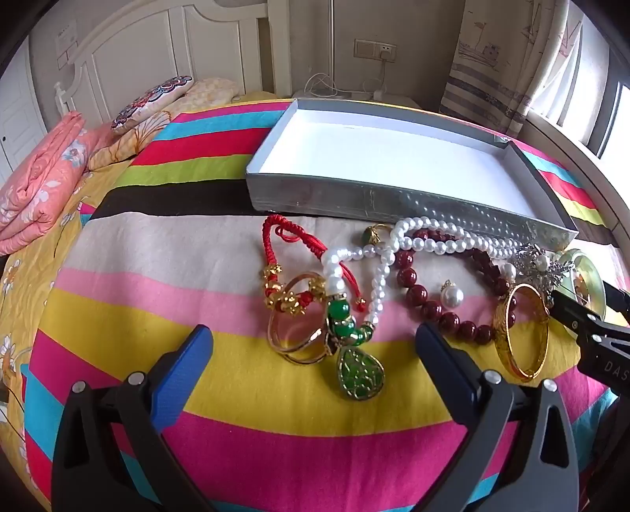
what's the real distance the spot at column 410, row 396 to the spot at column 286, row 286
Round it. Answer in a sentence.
The spot at column 410, row 396 and the spot at column 286, row 286 sit about 0.08 m from each other.
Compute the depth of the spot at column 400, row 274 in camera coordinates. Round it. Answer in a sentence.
Seen from the camera, the spot at column 400, row 274 lies at a depth of 0.13 m.
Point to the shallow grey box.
column 315, row 197
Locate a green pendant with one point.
column 360, row 376
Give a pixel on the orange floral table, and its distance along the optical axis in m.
I don't see any orange floral table in this image.
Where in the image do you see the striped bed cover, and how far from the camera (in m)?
column 158, row 252, 0.15 m
